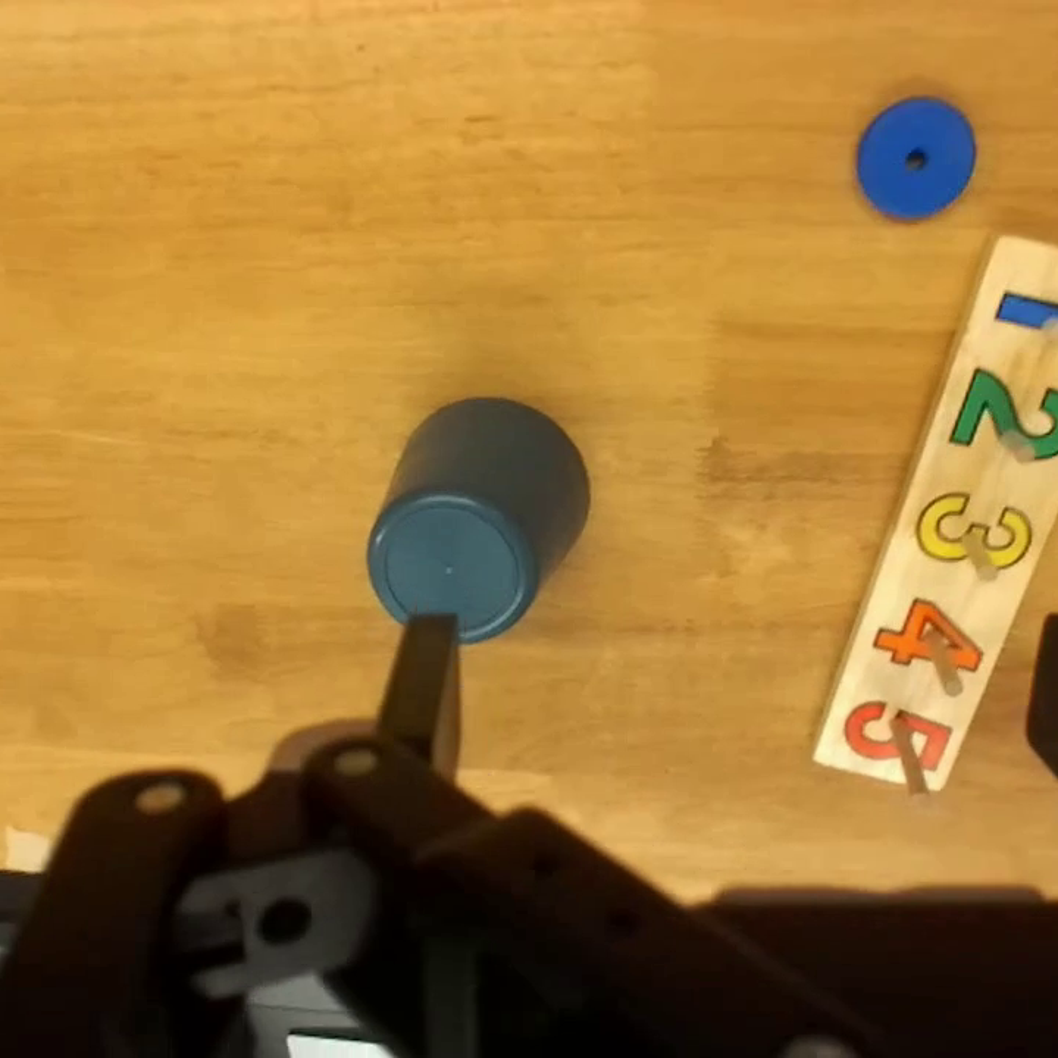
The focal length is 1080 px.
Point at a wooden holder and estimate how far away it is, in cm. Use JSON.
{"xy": [983, 515], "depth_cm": 40.1}
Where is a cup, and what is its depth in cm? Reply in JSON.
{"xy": [481, 519], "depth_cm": 34.0}
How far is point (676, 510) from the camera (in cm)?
42.0
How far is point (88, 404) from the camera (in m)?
0.435
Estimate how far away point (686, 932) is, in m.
0.082
